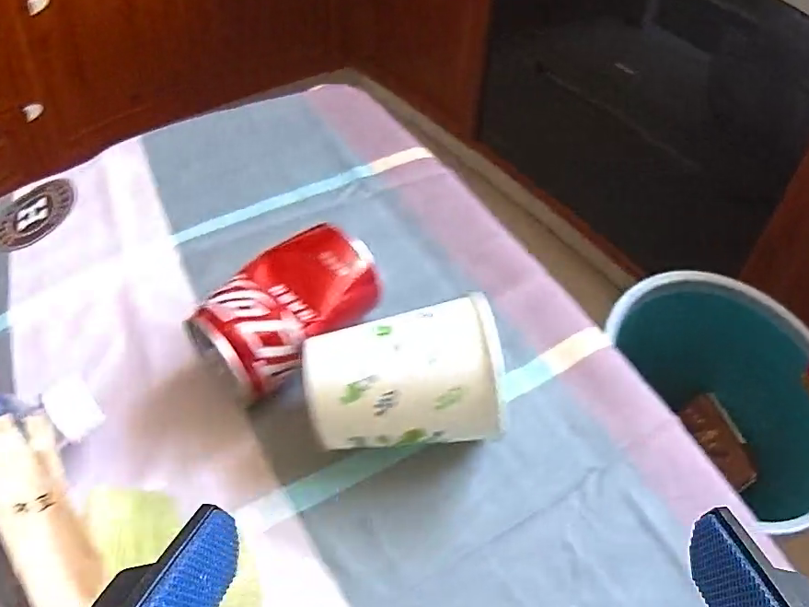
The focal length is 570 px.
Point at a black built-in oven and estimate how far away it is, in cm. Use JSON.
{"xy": [668, 52], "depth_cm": 66.0}
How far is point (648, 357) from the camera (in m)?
0.509
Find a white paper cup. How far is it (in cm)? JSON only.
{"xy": [418, 377], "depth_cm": 23.4}
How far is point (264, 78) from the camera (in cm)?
120.9
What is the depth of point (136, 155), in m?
0.403
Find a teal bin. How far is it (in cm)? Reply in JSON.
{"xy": [694, 331], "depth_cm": 48.5}
